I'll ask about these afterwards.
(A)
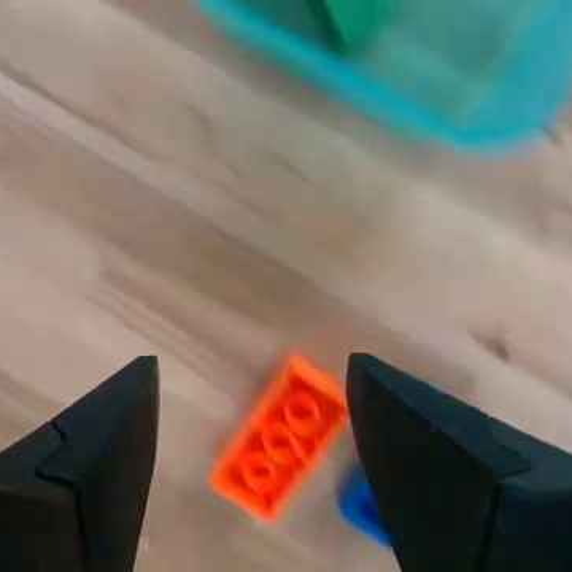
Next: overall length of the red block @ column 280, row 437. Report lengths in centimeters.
Lengthwise, the red block @ column 280, row 437 comes in at around 6.8 cm.
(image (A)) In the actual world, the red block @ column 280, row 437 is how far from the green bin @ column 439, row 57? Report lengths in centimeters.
The real-world distance between the red block @ column 280, row 437 and the green bin @ column 439, row 57 is approximately 16.8 cm.
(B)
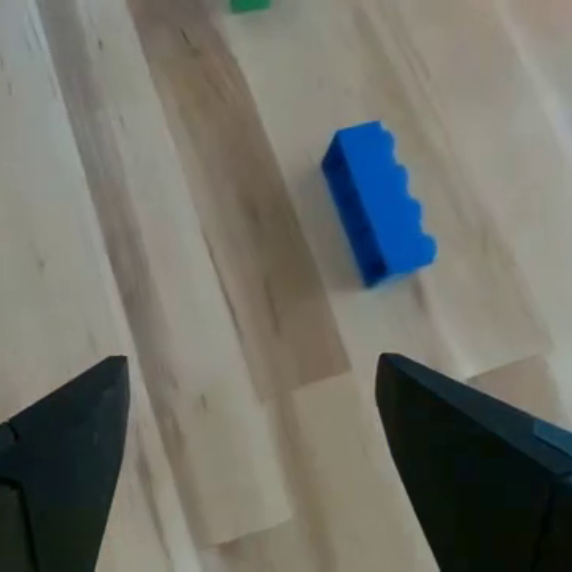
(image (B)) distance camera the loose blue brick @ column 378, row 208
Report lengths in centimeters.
The camera sees the loose blue brick @ column 378, row 208 at a depth of 20.6 cm.
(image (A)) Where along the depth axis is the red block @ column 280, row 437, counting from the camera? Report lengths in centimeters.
The z-distance from the camera to the red block @ column 280, row 437 is 21.6 cm.
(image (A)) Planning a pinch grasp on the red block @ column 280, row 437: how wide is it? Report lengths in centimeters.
The width across the red block @ column 280, row 437 works out to 3.4 cm.
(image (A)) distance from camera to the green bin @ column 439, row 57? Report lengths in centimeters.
Along the camera's viewing axis, the green bin @ column 439, row 57 is 20.6 cm out.
